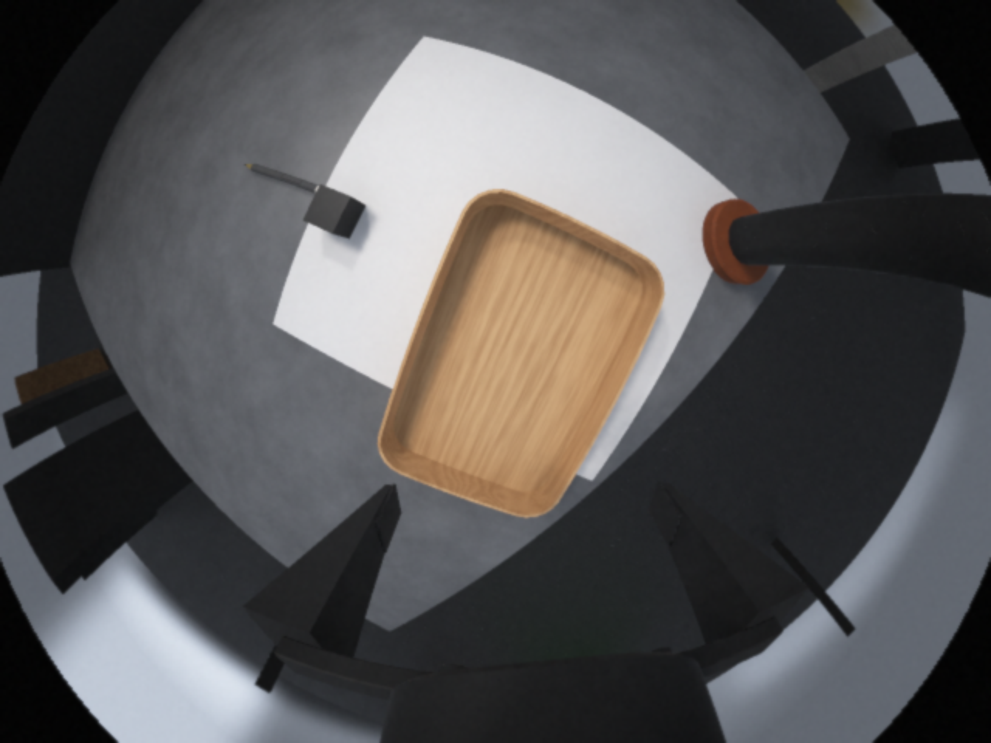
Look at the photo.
Q1. Estimate the left/right move needed to align the gripper with the cube @ column 335, row 211.
A1. 5.9 in to the left

Q2. Fingertips to the surface at column 711, row 325, what's the distance?
A2. 11.5 in

Q3. Relative to where the hand is now, is the pen @ column 284, row 177 left or right?
A3. left

Q4. What translation of the gripper, in its own frame, lands the fingertips on the surface at column 564, row 30?
A4. 2.2 in to the right, 14.2 in up, 8.6 in forward

Q5. What is the forward (approach-axis) distance from the jaw tips to the pen @ column 284, row 177?
A5. 7.7 in

